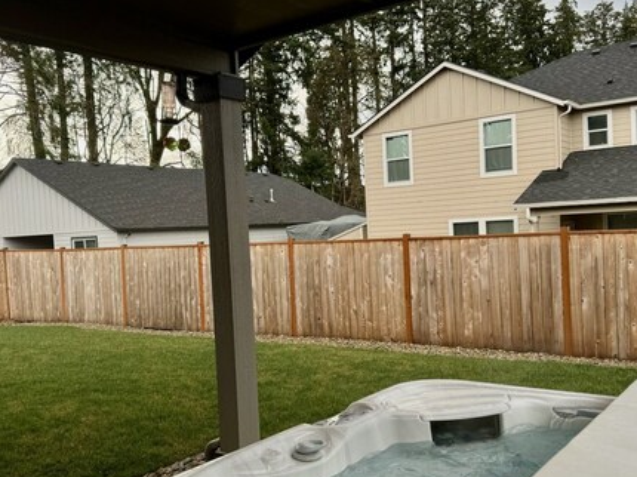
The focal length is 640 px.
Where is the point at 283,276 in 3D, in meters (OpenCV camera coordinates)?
(-0.44, 0.48, 8.07)

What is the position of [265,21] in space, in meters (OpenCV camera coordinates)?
(-0.23, -0.96, 2.90)

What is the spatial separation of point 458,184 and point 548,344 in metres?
4.57

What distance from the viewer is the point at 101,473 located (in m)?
3.46

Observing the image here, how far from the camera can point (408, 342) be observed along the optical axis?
703 cm

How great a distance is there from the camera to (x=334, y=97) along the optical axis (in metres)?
17.4

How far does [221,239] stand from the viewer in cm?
303

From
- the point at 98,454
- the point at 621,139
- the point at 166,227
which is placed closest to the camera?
the point at 98,454

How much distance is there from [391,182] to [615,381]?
6.54m

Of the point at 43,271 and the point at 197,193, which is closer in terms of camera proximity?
the point at 43,271

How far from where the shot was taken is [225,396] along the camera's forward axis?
10.2 ft

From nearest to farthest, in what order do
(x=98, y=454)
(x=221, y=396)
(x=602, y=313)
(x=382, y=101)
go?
(x=221, y=396)
(x=98, y=454)
(x=602, y=313)
(x=382, y=101)

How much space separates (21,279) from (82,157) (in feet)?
17.6

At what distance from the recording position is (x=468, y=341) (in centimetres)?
660

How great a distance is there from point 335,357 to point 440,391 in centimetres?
333

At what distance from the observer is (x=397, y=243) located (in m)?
7.16

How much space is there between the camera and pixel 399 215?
1090cm

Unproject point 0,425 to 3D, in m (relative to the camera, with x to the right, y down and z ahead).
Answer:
(-2.24, 1.33, 4.54)

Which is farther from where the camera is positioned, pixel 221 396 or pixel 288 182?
pixel 288 182

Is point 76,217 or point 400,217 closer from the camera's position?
point 400,217

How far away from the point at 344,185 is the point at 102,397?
15.1 metres

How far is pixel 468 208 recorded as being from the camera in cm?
1018

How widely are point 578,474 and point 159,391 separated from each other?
4.33 meters
